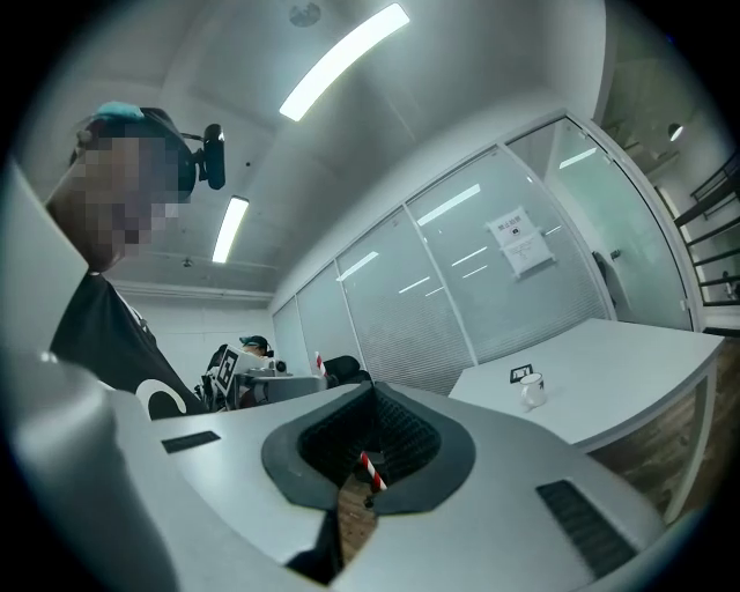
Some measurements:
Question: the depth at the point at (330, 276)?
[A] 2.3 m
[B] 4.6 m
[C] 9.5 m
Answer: A

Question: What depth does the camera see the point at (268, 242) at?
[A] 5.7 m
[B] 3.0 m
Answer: B

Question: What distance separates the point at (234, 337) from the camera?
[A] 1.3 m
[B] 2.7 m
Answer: B

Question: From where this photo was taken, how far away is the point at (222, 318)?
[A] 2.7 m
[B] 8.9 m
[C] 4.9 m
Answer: A

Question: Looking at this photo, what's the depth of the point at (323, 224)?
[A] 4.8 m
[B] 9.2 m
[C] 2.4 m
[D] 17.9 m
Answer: C

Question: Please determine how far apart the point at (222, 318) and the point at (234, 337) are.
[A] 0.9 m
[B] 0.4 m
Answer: B

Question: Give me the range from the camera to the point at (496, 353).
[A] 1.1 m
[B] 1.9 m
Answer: A

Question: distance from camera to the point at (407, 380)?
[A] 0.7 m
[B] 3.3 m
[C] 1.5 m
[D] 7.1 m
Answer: C

